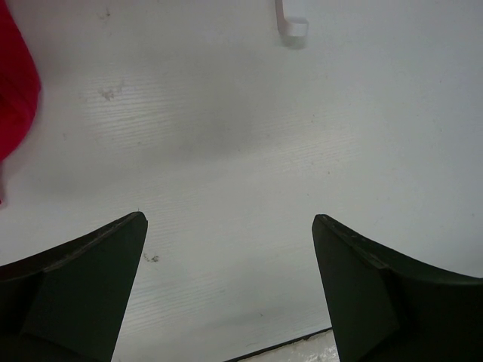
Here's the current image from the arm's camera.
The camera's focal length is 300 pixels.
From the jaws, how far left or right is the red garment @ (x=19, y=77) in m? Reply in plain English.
About 0.207 metres left, I think.
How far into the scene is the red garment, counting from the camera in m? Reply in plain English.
It's about 0.281 metres away.
